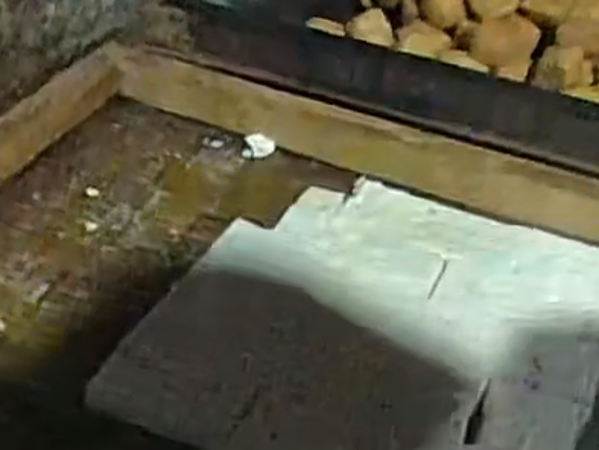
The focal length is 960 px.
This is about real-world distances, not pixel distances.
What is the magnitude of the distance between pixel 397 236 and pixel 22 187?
12.21 inches

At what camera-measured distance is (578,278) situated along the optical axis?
0.737 m

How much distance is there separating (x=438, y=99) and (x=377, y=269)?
17.6 centimetres

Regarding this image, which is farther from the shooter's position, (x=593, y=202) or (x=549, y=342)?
(x=593, y=202)

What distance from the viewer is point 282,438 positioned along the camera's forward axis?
24.92 inches

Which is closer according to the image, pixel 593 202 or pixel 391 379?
pixel 391 379

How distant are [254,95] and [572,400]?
40.8cm

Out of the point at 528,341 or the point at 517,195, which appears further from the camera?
the point at 517,195

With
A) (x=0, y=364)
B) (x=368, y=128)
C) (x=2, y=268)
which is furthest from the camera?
(x=368, y=128)

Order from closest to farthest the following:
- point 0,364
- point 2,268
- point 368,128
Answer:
point 0,364 → point 2,268 → point 368,128

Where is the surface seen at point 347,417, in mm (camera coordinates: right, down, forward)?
(32, 130, 646)

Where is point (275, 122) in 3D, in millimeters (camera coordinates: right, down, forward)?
(-20, -92, 887)

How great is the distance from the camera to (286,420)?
64.2 centimetres

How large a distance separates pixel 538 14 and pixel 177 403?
21.14 inches

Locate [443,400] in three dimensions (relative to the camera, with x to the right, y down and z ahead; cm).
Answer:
(9.8, 12.1, 65.1)

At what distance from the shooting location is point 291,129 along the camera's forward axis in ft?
2.888

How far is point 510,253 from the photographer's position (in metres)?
0.761

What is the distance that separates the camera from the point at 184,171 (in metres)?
0.847

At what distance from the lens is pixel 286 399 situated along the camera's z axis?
0.654 meters

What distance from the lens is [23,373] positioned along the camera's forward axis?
0.662 m

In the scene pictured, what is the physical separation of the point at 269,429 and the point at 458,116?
0.333 meters

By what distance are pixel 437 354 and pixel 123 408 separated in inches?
8.56

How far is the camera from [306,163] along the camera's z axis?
2.839ft
